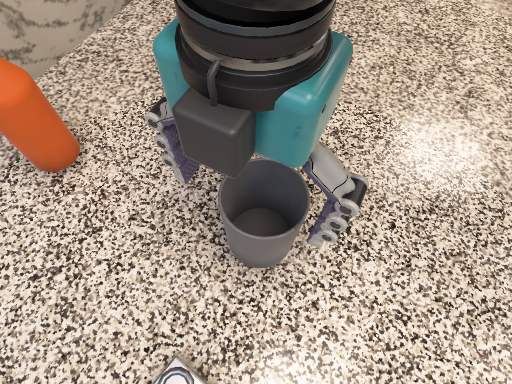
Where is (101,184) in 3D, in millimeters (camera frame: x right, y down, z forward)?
(-195, -9, 412)

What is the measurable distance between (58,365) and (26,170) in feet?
0.802

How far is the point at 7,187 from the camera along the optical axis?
40.6 cm

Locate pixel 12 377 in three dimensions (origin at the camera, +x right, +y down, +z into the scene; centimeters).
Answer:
(-23.0, 17.5, 30.8)

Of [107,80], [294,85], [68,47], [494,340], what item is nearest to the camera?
[294,85]

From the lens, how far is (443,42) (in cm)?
56.9

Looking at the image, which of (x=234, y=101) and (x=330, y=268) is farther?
(x=330, y=268)

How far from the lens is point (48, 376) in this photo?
1.016 feet

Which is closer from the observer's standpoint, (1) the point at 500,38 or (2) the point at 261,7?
(2) the point at 261,7

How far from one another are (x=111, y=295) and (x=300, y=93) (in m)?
0.314

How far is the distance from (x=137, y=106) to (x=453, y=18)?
586 millimetres

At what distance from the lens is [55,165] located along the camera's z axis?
0.407 metres

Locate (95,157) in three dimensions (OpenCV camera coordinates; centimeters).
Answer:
(-21.2, -4.6, 43.2)

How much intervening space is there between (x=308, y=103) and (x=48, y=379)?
352mm

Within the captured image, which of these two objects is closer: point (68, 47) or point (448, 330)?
point (448, 330)

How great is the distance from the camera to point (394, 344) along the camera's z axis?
332 millimetres

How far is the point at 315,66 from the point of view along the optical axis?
0.135 meters

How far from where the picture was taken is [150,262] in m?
0.366

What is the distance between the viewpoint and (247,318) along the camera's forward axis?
340 millimetres

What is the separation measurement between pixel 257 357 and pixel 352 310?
110mm

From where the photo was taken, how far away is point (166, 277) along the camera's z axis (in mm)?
358

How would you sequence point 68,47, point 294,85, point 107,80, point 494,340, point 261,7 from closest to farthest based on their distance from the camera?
1. point 261,7
2. point 294,85
3. point 494,340
4. point 107,80
5. point 68,47

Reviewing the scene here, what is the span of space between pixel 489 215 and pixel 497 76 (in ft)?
0.885
